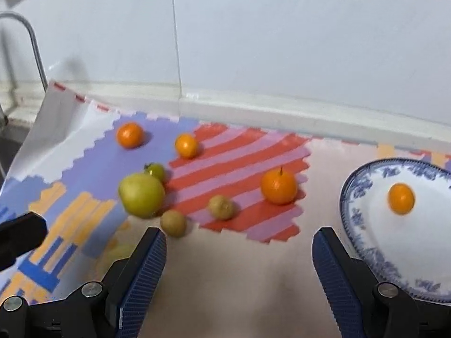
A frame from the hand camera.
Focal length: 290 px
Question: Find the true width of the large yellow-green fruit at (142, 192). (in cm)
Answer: 4.9 centimetres

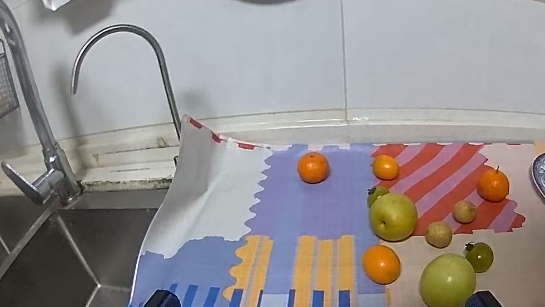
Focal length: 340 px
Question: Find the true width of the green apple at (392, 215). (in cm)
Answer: 4.8 centimetres

